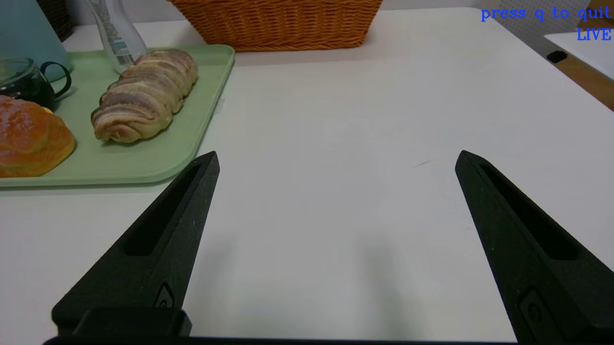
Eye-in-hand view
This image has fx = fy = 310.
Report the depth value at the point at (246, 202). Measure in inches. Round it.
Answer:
approximately 9 in
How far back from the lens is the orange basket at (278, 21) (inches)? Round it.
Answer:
approximately 17 in
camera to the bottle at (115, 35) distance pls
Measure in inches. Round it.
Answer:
approximately 15 in
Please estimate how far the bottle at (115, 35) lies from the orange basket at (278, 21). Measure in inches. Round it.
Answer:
approximately 8 in
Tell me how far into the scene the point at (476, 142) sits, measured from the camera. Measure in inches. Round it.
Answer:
approximately 11 in
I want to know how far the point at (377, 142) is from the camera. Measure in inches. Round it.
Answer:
approximately 11 in
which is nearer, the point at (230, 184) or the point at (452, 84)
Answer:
the point at (230, 184)
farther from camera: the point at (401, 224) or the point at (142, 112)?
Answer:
the point at (142, 112)
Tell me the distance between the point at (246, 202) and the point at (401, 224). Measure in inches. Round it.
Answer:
approximately 4 in
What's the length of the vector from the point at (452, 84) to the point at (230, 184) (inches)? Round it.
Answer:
approximately 11 in
